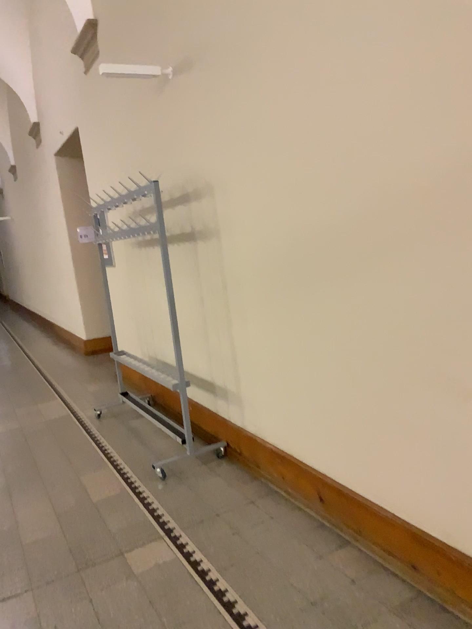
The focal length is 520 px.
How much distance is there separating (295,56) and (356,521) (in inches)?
77.2

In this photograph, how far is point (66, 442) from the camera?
387 cm

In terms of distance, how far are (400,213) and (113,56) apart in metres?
3.10

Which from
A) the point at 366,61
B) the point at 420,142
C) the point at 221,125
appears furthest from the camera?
the point at 221,125

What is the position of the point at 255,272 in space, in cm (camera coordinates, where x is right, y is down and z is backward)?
(11, -18, -272)

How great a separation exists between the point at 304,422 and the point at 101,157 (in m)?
3.36

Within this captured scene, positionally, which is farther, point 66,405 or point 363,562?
point 66,405

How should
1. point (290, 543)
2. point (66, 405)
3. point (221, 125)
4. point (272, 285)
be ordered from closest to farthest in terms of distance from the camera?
1. point (290, 543)
2. point (272, 285)
3. point (221, 125)
4. point (66, 405)

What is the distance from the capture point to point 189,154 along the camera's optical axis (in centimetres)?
317

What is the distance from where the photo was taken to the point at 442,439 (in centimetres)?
178

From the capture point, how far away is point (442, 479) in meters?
1.81

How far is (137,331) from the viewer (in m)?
4.77

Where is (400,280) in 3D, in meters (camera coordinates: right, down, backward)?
(0.58, -0.10, -1.82)

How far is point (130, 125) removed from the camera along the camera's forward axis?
402 centimetres

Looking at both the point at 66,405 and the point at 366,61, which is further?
the point at 66,405

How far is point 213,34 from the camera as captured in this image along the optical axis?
266 centimetres

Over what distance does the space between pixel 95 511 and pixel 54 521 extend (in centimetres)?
22

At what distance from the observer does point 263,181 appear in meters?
2.50

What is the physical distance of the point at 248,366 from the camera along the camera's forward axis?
2986mm

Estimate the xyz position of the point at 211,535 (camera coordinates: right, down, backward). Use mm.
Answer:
(-110, 1065, -2443)

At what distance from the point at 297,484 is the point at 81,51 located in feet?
13.3

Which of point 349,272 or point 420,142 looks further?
point 349,272

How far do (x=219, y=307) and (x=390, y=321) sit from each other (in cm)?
147
